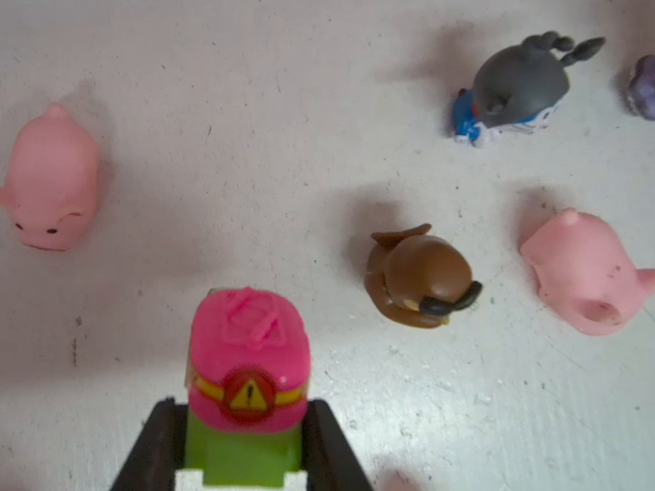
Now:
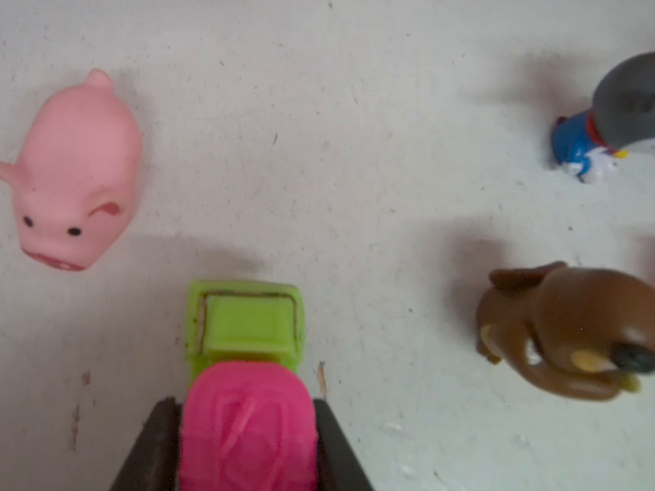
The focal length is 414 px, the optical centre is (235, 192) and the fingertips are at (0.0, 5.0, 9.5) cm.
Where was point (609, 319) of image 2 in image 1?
[423, 280]
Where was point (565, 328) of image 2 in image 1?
[399, 283]
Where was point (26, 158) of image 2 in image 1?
[11, 182]
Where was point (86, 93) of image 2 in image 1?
[48, 124]
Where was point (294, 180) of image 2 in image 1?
[225, 165]
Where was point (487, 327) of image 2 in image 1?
[369, 273]
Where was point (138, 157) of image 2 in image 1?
[98, 162]
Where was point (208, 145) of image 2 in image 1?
[155, 141]
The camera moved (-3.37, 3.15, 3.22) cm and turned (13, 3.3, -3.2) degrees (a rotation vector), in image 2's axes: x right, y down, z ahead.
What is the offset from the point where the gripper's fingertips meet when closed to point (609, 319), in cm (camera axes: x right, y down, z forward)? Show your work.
Same point in image 1: (423, 280)
Lens distortion: small
Without the rotation = (423, 280) rotated by (-13, -3.3, 3.2) degrees = (401, 392)
Shift in x = 401 − 609 = -208 px
Pixels from centre = 401 − 235 = 166 px
Depth = (focal length × move right − pixels from centre × move ahead) ÷ shift = (414 × (-3.37) − 166 × 3.22) ÷ (-208) = (-1395.18 − 534.52) ÷ (-208) = -1929.7 ÷ (-208) = 9.3 cm
Right of the camera ≈ 8.4 cm
Down from the camera ≈ 2.7 cm
Offset = (right, down, depth) − fingertips = (8.4, 2.7, 9.3) − (0.0, 5.0, 9.5) = (8.4, -2.3, -0.2) cm
Between the fingers? no
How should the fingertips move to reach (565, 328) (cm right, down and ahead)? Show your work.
Same point in image 1: (399, 283)
Lens distortion: small
Without the rotation = (399, 283) rotated by (-13, -3.3, 3.2) degrees = (376, 395)
Shift in x = 376 − 565 = -189 px
Pixels from centre = 376 − 235 = 141 px
Depth = (focal length × move right − pixels from centre × move ahead) ÷ shift = (414 × (-3.37) − 141 × 3.22) ÷ (-189) = (-1395.18 − 454.02) ÷ (-189) = -1849.2 ÷ (-189) = 9.8 cm
Right of the camera ≈ 7.8 cm
Down from the camera ≈ 3.0 cm
Offset = (right, down, depth) − fingertips = (7.8, 3.0, 9.8) − (0.0, 5.0, 9.5) = (7.8, -2.0, 0.3) cm
Between the fingers? no
